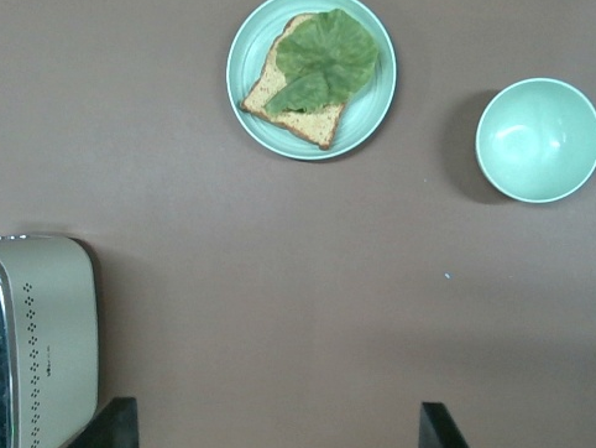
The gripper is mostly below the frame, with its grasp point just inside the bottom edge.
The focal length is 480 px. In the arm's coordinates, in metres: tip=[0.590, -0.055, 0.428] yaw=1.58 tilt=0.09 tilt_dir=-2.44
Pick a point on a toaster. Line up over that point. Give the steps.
Toaster: at (4, 352)
Where the gripper would land: (322, 290)
Error right in the picture ≈ -0.287 m
Error up in the picture ≈ -0.034 m
Picture right, in the arm's axes = (cos(yaw), sin(yaw)) = (cos(1.58), sin(1.58)) = (-0.009, 1.000)
Picture up, in the arm's axes = (-sin(yaw), cos(yaw)) = (-1.000, -0.009)
Move = error right · picture right + error up · picture up = -0.287 · (-0.009, 1.000) + (-0.034) · (-1.000, -0.009) = (0.037, -0.287) m
New position = tip + move = (0.590, -0.055) + (0.037, -0.287) = (0.627, -0.342) m
Length of the move = √(0.037² + (-0.287)²) = 0.289 m
Lined up before moving (within 0.02 m)? 0.289 ≥ 0.02, so no
